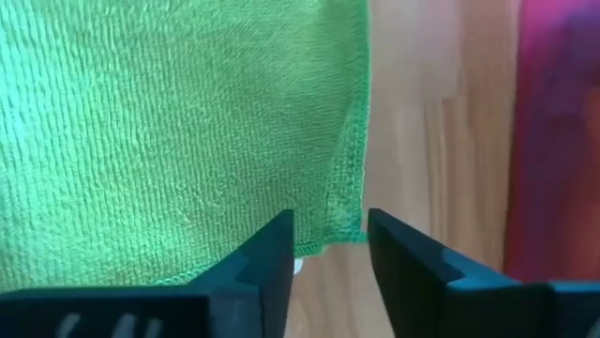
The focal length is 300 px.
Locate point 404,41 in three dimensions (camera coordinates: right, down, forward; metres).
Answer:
(0.049, -0.062, 0.146)

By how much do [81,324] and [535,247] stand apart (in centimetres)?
23.9

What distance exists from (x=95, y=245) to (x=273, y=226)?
74mm

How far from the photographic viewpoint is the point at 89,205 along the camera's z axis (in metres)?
0.109

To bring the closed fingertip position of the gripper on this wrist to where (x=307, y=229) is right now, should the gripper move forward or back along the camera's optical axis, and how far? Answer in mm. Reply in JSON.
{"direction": "forward", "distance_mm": 30}

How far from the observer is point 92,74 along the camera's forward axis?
105 millimetres

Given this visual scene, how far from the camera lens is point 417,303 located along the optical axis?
6.9cm

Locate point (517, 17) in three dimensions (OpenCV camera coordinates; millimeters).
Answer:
(117, -83, 164)

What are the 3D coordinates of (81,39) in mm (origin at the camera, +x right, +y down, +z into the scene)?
(-76, -45, 103)

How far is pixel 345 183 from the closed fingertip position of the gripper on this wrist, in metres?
0.035

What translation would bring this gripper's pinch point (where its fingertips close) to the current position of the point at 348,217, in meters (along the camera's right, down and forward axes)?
(0.011, 0.004, 0.034)

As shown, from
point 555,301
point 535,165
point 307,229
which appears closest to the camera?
point 555,301

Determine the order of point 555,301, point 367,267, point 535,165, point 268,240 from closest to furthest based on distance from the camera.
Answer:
1. point 555,301
2. point 268,240
3. point 367,267
4. point 535,165

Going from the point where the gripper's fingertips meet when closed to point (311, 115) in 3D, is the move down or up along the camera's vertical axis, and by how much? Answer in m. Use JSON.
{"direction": "up", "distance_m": 0.043}

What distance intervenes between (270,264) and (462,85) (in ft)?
0.482

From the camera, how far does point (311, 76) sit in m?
0.130

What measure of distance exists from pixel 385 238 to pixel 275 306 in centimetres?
3.6

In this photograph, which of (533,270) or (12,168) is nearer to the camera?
(12,168)

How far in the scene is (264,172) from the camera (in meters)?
0.130

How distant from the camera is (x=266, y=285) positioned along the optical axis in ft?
0.202

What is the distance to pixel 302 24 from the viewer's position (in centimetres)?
12.6

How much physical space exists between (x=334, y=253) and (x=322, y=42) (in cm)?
9.9

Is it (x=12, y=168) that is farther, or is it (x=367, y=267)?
(x=367, y=267)

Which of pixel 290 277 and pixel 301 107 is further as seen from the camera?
pixel 301 107

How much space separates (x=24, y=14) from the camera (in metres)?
0.098

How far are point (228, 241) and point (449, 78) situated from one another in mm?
136

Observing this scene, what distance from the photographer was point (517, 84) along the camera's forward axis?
0.561 feet
